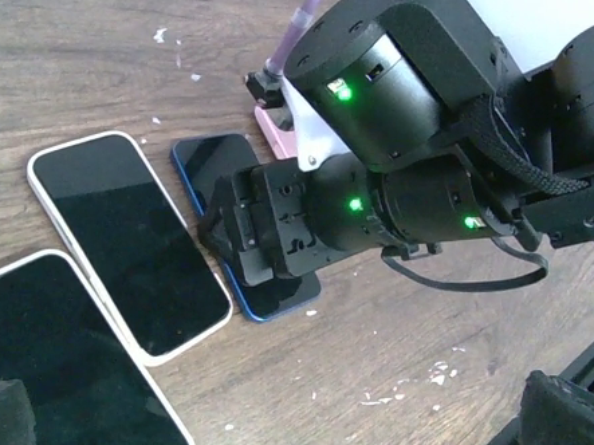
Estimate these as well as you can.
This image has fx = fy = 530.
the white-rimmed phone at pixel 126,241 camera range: 33.1 centimeters
